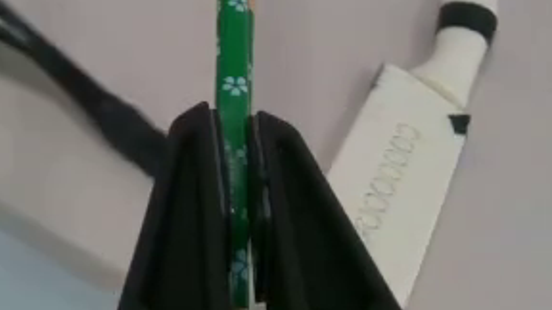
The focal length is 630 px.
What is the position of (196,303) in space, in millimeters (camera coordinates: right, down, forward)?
(-10, 19, 81)

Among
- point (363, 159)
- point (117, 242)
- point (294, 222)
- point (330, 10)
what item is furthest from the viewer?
point (330, 10)

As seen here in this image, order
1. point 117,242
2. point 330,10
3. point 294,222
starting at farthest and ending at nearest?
point 330,10 → point 117,242 → point 294,222

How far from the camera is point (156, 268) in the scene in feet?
0.278

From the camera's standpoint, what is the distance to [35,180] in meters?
0.210

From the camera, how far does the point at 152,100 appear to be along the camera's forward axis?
249mm

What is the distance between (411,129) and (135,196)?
122 mm

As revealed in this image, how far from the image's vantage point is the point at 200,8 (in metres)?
0.307

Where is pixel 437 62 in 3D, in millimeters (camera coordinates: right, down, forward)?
(78, -45, 319)

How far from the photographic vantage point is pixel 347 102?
0.957 feet

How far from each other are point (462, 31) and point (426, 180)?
12.2 cm

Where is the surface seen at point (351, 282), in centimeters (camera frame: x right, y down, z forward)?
(1.0, 1.7, 8.8)

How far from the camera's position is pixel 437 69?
0.311 meters

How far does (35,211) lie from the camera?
0.205 metres

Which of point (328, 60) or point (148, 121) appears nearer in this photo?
point (148, 121)

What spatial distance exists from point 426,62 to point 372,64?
0.033 m

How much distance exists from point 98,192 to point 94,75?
0.059 meters

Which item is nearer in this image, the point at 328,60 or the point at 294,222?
the point at 294,222

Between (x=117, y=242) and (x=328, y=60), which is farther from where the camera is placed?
(x=328, y=60)

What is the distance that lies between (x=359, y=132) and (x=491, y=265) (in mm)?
71

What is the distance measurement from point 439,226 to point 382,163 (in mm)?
32

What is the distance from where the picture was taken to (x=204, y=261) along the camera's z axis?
0.086 metres

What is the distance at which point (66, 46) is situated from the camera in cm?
25.7
